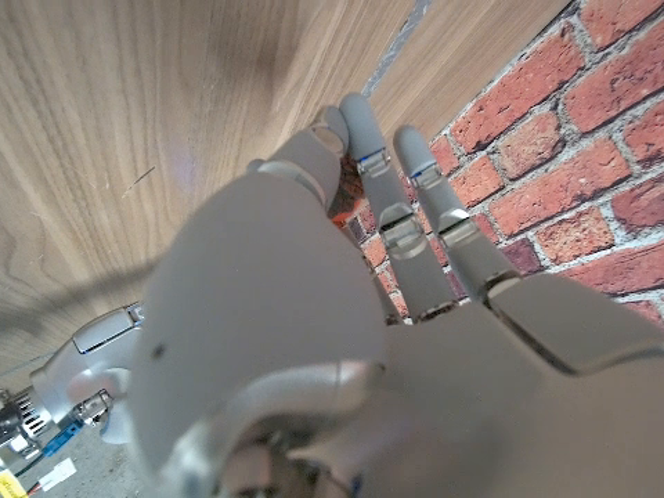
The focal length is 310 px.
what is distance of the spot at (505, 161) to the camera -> ~459 millimeters
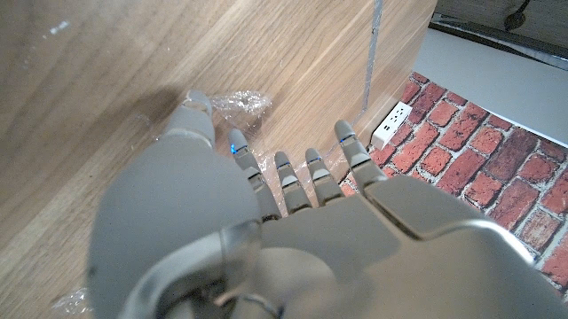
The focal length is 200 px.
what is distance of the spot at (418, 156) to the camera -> ~651 millimeters
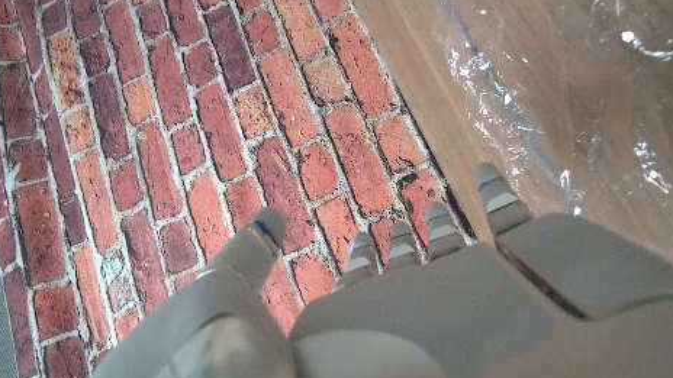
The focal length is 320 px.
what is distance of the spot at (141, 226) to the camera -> ~593 millimeters
